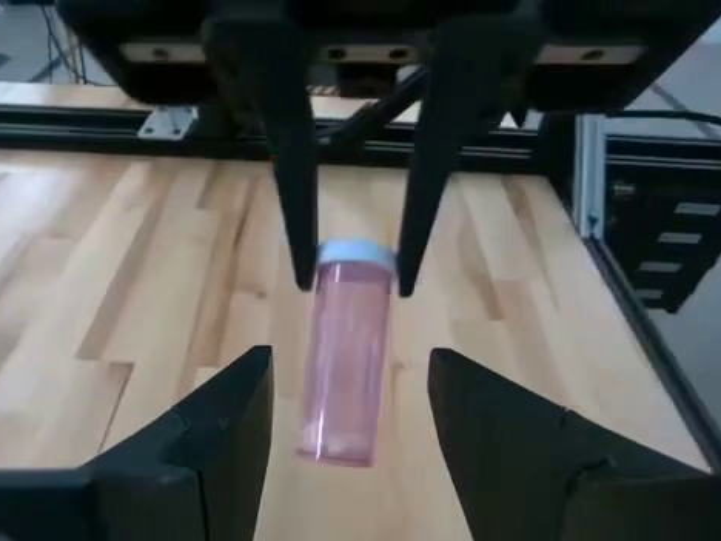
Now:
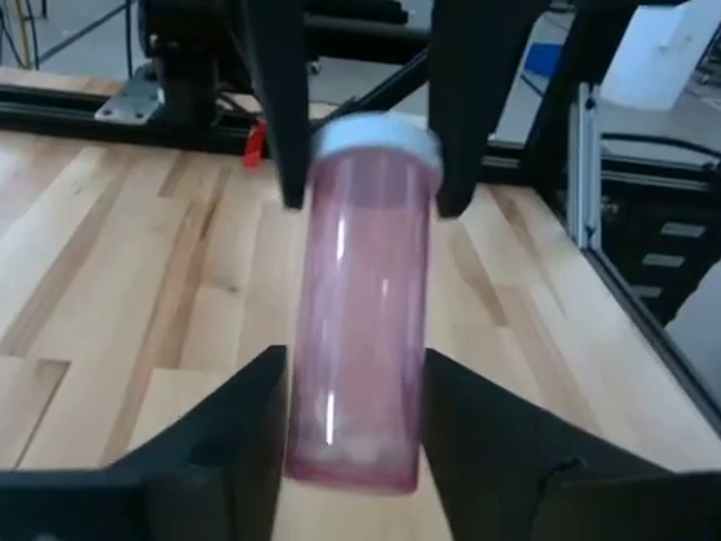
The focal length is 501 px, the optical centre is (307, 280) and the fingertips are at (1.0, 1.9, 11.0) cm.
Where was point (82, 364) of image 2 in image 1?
[143, 365]
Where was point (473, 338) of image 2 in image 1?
[471, 332]
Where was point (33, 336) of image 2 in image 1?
[104, 343]
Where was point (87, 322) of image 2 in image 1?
[144, 329]
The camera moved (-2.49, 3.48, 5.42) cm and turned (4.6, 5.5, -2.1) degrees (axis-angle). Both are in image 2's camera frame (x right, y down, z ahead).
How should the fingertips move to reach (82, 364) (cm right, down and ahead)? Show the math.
Same point in image 1: (143, 365)
Lens distortion: small
Without the rotation = (143, 365) rotated by (-4.6, -5.5, 2.1) degrees = (80, 404)
Parallax in y = 404 − 364 = 40 px
Pixels from centre = 404 − 280 = 124 px
Depth = (focal length × move down − pixels from centre × move ahead) / parallax = (501 × 3.48 − 124 × 5.42) / 40 = (1743.48 − 672.08) / 40 = 1071.4 / 40 = 26.8 cm
Right of the camera ≈ -12.2 cm
Down from the camera ≈ 4.5 cm
Offset = (right, down, depth) − fingertips = (-12.2, 4.5, 26.8) − (1.0, 1.9, 11.0) = (-13.2, 2.6, 15.8) cm
Between the fingers? no
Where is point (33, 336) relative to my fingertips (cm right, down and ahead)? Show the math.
Same point in image 1: (104, 343)
Lens distortion: small
Without the rotation = (104, 343) rotated by (-4.6, -5.5, 2.1) degrees = (39, 379)
Parallax in y = 379 − 336 = 43 px
Pixels from centre = 379 − 280 = 99 px
Depth = (focal length × move down − pixels from centre × move ahead) / parallax = (501 × 3.48 − 99 × 5.42) / 43 = (1743.48 − 536.58) / 43 = 1206.9 / 43 = 28.1 cm
Right of the camera ≈ -15.6 cm
Down from the camera ≈ 3.2 cm
Offset = (right, down, depth) − fingertips = (-15.6, 3.2, 28.1) − (1.0, 1.9, 11.0) = (-16.6, 1.3, 17.1) cm
Between the fingers? no
